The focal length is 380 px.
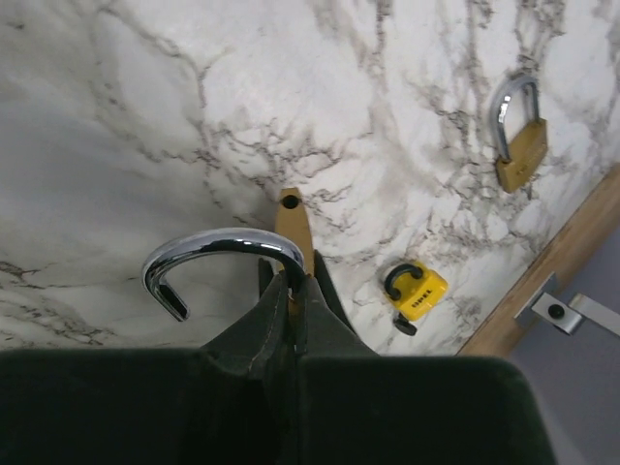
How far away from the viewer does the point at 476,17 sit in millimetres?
231

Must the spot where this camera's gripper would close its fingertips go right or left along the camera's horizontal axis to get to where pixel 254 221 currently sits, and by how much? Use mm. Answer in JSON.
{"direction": "left", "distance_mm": 26}

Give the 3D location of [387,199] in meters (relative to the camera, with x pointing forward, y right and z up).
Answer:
(0.273, 0.053, 0.027)

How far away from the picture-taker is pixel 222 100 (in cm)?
16.7

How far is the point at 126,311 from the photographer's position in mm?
194

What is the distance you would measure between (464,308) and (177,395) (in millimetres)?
509

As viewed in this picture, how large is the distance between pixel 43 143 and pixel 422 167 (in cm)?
22.9

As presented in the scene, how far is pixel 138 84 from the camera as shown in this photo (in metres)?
0.144

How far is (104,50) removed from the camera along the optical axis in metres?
0.133

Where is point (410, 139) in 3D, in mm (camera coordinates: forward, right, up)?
(254, 65, 66)

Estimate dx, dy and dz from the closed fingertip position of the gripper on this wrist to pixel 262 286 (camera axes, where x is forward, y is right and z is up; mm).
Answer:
(48, -20, -7)

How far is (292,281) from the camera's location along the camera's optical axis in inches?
5.44

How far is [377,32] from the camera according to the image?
0.641ft

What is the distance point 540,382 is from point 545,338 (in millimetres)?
85

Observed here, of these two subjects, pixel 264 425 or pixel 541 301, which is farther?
pixel 541 301

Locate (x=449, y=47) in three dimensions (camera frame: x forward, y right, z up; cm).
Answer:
(23.1, 8.4, 11.6)

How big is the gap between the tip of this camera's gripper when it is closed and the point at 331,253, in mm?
121

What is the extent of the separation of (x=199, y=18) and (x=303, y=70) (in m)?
0.054

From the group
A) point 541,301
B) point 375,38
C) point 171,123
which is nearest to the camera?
point 171,123

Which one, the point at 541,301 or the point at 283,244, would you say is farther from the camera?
the point at 541,301

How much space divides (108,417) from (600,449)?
0.886 metres

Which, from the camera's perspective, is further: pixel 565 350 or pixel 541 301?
pixel 565 350

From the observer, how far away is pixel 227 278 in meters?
0.223

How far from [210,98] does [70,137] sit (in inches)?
2.23

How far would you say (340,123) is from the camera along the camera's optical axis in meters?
0.212

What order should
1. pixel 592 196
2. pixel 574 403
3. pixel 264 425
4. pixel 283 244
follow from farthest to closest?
pixel 574 403
pixel 592 196
pixel 283 244
pixel 264 425

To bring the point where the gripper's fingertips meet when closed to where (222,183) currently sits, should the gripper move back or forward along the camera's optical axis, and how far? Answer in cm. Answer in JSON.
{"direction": "forward", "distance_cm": 3.9}
